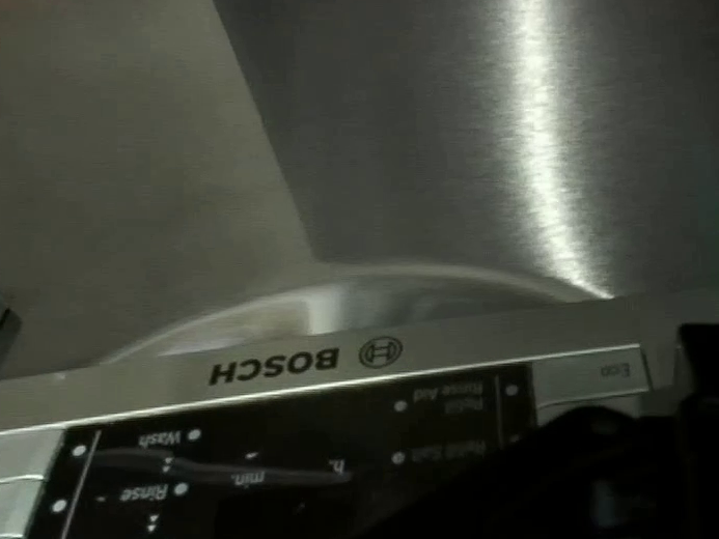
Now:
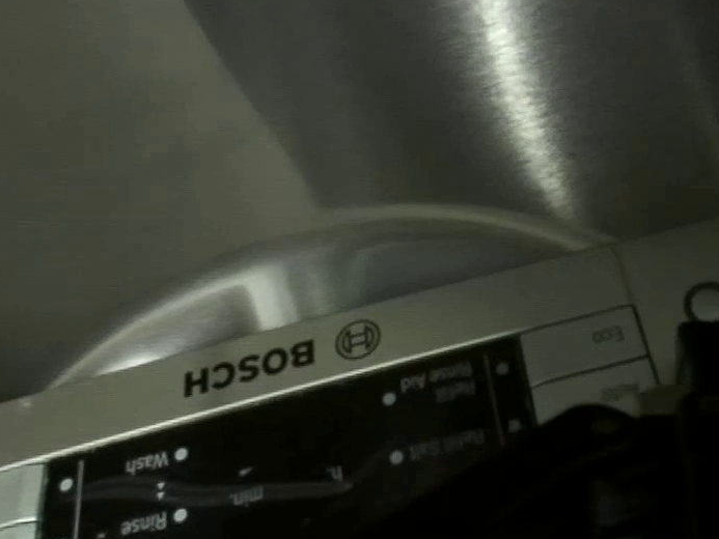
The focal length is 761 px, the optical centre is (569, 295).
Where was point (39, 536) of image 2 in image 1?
[42, 493]
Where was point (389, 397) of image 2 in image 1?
[401, 404]
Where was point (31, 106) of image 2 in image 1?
[122, 156]
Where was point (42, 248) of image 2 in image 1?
[102, 265]
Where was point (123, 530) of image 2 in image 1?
[123, 496]
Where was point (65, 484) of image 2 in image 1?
[79, 450]
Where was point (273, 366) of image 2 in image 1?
[297, 366]
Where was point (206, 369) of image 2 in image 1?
[235, 363]
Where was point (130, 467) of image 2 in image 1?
[143, 441]
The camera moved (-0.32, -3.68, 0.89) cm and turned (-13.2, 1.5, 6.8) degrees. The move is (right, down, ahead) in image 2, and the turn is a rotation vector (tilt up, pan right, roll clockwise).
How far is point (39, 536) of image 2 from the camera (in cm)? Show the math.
Same point in image 1: (42, 493)
Lens distortion: small
Without the rotation = (42, 493) rotated by (13.2, -1.5, -6.8) degrees = (51, 376)
Shift in y = 376 - 536 = -160 px
Pixels from centre = 376 - 295 = 81 px
Depth = (focal length × move down - pixels from centre × move ahead) / shift = (761 × (-3.68) - 81 × 0.89) / (-160) = (-2800.48 - 72.09) / (-160) = -2872.57 / (-160) = 18.0 cm
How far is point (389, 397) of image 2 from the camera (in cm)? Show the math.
Same point in image 1: (401, 404)
Lens distortion: small
Without the rotation = (401, 404) rotated by (13.2, -1.5, -6.8) degrees = (385, 249)
Shift in y = 249 - 397 = -148 px
Pixels from centre = 249 - 295 = -46 px
Depth = (focal length × move down - pixels from centre × move ahead) / shift = (761 × (-3.68) - (-46) × 0.89) / (-148) = (-2800.48 - (-40.94)) / (-148) = -2759.54 / (-148) = 18.6 cm
